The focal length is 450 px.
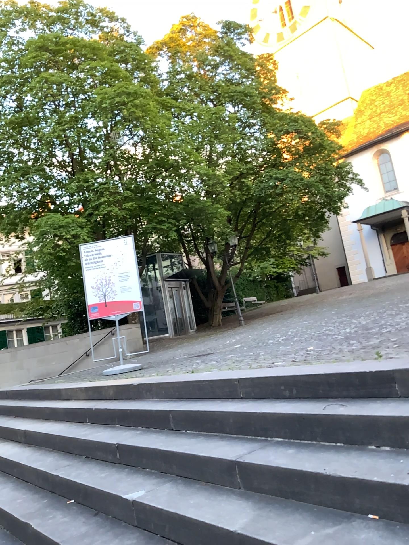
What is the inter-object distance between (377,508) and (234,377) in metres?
1.61

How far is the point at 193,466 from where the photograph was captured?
8.32ft

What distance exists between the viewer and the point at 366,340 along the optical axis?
156 inches

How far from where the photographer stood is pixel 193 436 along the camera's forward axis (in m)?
2.87

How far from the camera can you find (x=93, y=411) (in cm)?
426

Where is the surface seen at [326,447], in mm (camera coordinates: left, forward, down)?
(-584, 2141, 861)

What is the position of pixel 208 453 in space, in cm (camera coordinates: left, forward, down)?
(-3, 249, 104)

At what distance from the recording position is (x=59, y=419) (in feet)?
14.5

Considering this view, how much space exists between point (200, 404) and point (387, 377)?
56.8 inches

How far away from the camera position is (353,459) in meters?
1.93

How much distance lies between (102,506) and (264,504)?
1.19 meters

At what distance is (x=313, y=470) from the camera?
1.90 meters

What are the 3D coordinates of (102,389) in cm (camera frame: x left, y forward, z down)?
(103, 457, 125)

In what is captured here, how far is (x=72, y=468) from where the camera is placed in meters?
3.33

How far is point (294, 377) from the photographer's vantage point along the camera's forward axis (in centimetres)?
283
